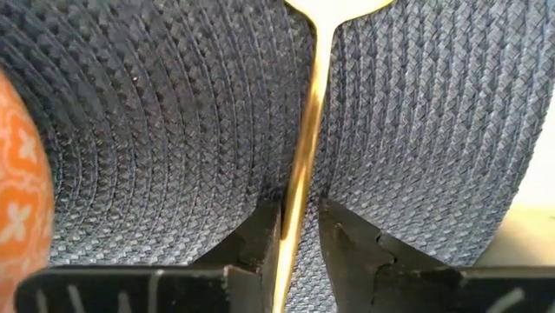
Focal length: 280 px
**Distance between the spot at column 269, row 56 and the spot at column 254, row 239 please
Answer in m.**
Best guess: 0.052 meters.

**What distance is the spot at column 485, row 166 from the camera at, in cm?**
Maybe 10.9 centimeters.

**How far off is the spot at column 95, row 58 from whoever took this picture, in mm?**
It's about 77 millimeters away.

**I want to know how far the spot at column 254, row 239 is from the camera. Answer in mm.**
I'd estimate 70 millimeters.

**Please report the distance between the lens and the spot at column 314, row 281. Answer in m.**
0.125 meters from the camera.

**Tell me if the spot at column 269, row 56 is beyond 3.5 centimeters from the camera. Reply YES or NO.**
YES.

